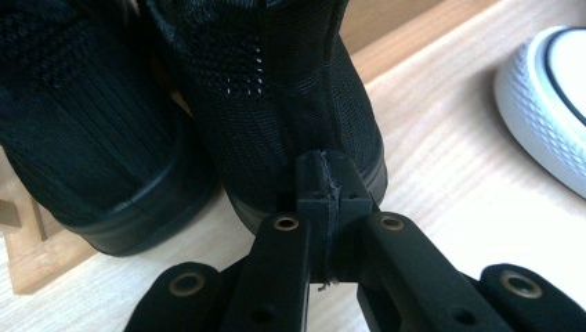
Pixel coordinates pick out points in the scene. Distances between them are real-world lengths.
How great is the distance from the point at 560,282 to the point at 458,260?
48 millimetres

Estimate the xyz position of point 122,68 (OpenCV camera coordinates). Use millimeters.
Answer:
(-70, -40, 122)

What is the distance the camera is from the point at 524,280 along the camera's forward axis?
0.06 meters

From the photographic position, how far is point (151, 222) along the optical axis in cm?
14.1

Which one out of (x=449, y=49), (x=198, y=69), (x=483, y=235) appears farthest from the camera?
(x=449, y=49)

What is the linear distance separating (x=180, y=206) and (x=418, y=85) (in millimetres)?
170

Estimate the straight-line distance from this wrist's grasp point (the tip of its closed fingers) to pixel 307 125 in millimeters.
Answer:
25

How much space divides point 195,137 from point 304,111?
0.08 metres

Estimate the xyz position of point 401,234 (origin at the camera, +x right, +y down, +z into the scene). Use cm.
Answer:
(2.6, 1.6, 7.1)

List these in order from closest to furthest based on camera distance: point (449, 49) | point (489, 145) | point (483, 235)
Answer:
point (483, 235)
point (489, 145)
point (449, 49)

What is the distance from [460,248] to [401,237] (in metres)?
0.12

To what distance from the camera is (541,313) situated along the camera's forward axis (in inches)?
2.00

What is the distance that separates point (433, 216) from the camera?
16.9cm

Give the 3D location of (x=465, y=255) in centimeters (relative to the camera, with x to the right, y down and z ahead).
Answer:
(9.2, 4.8, 16.0)

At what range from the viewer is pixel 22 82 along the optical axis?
0.09 m

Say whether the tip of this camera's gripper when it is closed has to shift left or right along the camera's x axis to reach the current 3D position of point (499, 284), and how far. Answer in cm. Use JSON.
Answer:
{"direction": "right", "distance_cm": 3.0}

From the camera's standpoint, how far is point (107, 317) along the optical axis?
0.17 m

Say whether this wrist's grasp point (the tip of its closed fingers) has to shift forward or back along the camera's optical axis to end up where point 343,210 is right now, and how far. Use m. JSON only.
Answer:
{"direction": "back", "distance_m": 0.032}

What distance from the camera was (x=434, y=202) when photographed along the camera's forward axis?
172mm

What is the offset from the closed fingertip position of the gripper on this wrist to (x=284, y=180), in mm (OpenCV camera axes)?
(-13, -2, 1)

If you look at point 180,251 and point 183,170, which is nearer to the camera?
point 183,170

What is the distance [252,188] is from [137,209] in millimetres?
56

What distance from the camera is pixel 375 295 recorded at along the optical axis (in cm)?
7.5

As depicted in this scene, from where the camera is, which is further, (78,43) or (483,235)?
(483,235)

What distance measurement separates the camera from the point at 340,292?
15.8 centimetres

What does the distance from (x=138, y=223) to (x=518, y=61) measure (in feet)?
0.71
